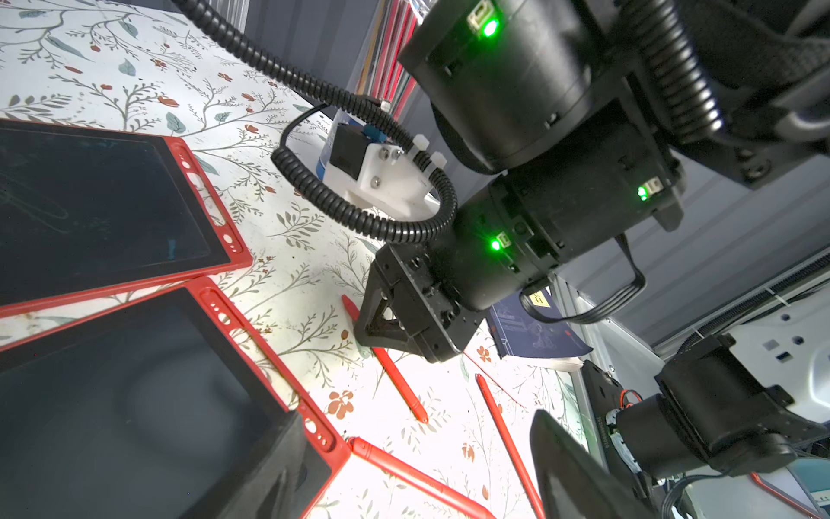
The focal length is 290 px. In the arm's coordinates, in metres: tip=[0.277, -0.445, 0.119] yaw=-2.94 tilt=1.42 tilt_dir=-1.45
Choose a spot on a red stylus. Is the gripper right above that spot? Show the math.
Red stylus: at (364, 449)
Spot straight below the gripper: (317, 513)
Gap right in the picture ~ 0.020 m
Gap up in the picture ~ 0.032 m
Picture right, in the arm's axes = (cos(yaw), sin(yaw)) = (cos(-2.94), sin(-2.94)) = (-0.980, -0.200)
Picture up, in the arm's axes = (-sin(yaw), cos(yaw)) = (0.200, -0.980)
Move = gap right * picture right + gap up * picture up = 0.020 * (-0.980, -0.200) + 0.032 * (0.200, -0.980) = (-0.013, -0.035) m
Target = tip + move = (0.277, -0.445) + (-0.013, -0.035) = (0.264, -0.480) m
Length of the move = sqrt((-0.013)**2 + (-0.035)**2) = 0.037 m
Lined up (within 0.02 m)? 0.037 >= 0.02, so no
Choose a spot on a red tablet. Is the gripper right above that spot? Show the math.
Red tablet: at (108, 225)
Spot straight below the gripper: (317, 513)
Gap right in the picture ~ -0.169 m
Gap up in the picture ~ 0.109 m
Picture right, in the arm's axes = (cos(yaw), sin(yaw)) = (cos(-2.94), sin(-2.94)) = (-0.980, -0.200)
Picture up, in the arm's axes = (-sin(yaw), cos(yaw)) = (0.200, -0.980)
Move = gap right * picture right + gap up * picture up = -0.169 * (-0.980, -0.200) + 0.109 * (0.200, -0.980) = (0.187, -0.073) m
Target = tip + move = (0.277, -0.445) + (0.187, -0.073) = (0.464, -0.518) m
Length of the move = sqrt(0.187**2 + (-0.073)**2) = 0.201 m
Lined up (within 0.02 m)? 0.201 >= 0.02, so no
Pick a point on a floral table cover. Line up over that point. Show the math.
Floral table cover: at (110, 65)
Spot straight below the gripper: (317, 513)
Gap right in the picture ~ -0.287 m
Gap up in the picture ~ 0.277 m
Picture right, in the arm's axes = (cos(yaw), sin(yaw)) = (cos(-2.94), sin(-2.94)) = (-0.980, -0.200)
Picture up, in the arm's axes = (-sin(yaw), cos(yaw)) = (0.200, -0.980)
Move = gap right * picture right + gap up * picture up = -0.287 * (-0.980, -0.200) + 0.277 * (0.200, -0.980) = (0.337, -0.214) m
Target = tip + move = (0.277, -0.445) + (0.337, -0.214) = (0.614, -0.659) m
Length of the move = sqrt(0.337**2 + (-0.214)**2) = 0.399 m
Lined up to begin with (within 0.02 m)? 0.399 >= 0.02, so no
